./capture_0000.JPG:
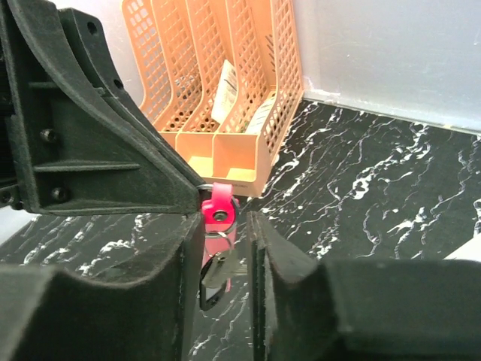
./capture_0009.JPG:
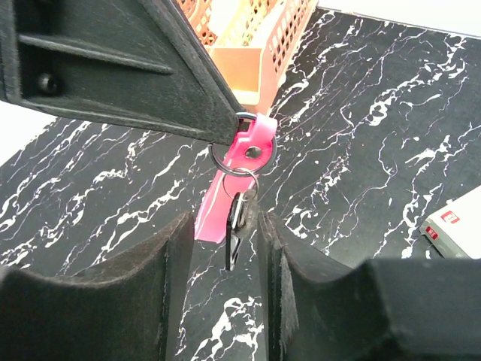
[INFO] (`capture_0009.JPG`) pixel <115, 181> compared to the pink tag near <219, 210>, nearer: the pink tag near <219, 210>
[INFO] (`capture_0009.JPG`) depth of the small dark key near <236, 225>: 0.144 meters
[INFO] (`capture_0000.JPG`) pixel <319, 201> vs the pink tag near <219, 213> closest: the pink tag near <219, 213>
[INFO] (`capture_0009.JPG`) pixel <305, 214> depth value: 0.362 meters
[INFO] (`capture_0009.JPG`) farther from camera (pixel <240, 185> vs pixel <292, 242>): pixel <240, 185>
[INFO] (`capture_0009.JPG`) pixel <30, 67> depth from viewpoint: 0.101 meters
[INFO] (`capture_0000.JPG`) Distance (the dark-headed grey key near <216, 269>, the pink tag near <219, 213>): 0.038 meters
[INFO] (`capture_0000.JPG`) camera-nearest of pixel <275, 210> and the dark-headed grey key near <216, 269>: the dark-headed grey key near <216, 269>
